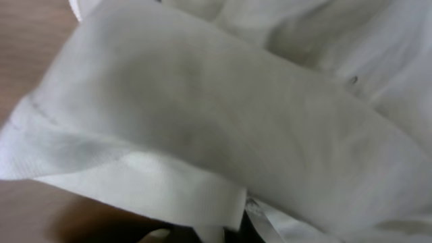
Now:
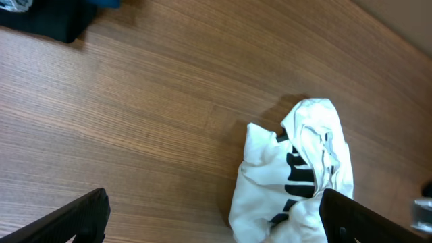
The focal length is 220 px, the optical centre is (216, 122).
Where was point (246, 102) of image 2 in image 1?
out of view
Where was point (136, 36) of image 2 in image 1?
out of view
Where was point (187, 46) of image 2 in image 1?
out of view
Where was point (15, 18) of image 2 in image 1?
out of view
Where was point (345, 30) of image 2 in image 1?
out of view
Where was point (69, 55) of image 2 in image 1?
out of view
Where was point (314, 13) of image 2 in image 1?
out of view
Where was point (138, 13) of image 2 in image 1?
out of view
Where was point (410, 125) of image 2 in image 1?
out of view
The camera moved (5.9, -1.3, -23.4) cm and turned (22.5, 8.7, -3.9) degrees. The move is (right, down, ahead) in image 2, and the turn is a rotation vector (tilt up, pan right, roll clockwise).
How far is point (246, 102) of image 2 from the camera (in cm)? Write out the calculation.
In image 1: out of view, so can't triangulate
Depth by eye ≈ 35.4 cm
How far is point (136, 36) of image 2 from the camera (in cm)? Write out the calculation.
In image 1: out of view, so can't triangulate
Depth by eye ≈ 29.6 cm
